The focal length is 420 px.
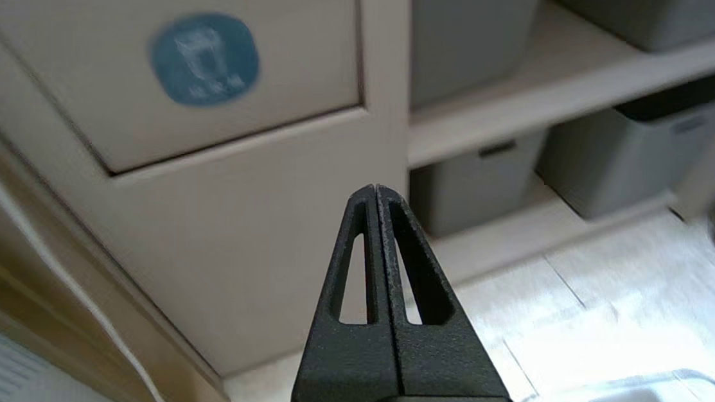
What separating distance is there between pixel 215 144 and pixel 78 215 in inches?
6.55

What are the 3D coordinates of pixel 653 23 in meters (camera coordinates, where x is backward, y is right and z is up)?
(-0.720, 0.486, 0.292)

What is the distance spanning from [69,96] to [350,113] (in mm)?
285

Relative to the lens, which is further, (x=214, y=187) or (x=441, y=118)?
(x=441, y=118)

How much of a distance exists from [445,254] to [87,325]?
2.358 feet

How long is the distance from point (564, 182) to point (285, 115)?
2.637ft

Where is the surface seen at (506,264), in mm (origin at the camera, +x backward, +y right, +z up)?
(-974, 340, -147)

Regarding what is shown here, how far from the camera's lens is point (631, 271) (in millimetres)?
969

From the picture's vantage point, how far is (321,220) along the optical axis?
0.604 m

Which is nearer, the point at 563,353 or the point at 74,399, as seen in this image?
the point at 74,399

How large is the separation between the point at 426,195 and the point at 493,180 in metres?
0.142

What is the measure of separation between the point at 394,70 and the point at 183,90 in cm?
22.8

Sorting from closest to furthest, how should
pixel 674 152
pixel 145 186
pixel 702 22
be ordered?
pixel 145 186
pixel 702 22
pixel 674 152

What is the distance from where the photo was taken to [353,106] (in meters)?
0.511

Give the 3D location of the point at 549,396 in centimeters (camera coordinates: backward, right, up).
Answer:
(-79.3, 36.2, -37.0)

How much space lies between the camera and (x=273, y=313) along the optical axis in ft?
2.383

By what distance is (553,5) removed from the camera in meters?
0.888

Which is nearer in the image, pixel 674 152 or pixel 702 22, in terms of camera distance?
pixel 702 22

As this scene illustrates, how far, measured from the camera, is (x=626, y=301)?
3.028ft

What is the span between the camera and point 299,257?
643 mm

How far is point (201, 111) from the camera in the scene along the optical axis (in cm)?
43.7

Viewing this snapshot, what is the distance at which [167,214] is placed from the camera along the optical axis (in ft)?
1.613

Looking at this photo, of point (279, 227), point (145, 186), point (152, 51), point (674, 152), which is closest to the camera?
point (152, 51)
